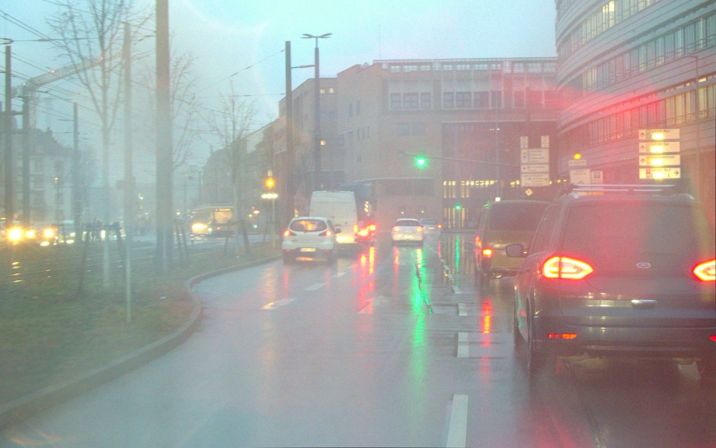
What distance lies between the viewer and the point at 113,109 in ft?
70.5

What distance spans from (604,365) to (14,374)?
4895 mm

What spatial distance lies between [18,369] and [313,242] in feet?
101

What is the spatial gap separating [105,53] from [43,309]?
4471 mm

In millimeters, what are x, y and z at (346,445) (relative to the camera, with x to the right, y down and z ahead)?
(-60, 1459, 8299)

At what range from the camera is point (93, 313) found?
18151mm

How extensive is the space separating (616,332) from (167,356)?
15.6ft

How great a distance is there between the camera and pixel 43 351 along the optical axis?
42.8ft

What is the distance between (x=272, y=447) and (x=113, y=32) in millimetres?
14472

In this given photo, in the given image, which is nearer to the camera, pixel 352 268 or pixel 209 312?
pixel 209 312

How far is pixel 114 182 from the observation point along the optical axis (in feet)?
70.6

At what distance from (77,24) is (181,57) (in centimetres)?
1228

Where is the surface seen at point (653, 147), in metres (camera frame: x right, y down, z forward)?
(13.06, -3.13, 55.93)

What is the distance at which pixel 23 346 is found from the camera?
44.8 ft

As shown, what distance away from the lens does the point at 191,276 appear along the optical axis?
1076 inches

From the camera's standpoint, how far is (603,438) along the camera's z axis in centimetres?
1062

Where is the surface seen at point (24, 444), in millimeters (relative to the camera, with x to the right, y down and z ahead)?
(-2127, 1437, 8207)

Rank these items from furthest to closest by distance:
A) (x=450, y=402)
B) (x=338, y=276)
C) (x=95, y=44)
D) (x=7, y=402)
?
(x=338, y=276), (x=95, y=44), (x=450, y=402), (x=7, y=402)

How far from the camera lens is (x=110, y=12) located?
70.2 feet

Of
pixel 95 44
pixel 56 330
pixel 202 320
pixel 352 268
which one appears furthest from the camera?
pixel 352 268

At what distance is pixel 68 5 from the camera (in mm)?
21100

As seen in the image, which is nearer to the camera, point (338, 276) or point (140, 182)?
point (140, 182)

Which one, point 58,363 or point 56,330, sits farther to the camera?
point 56,330
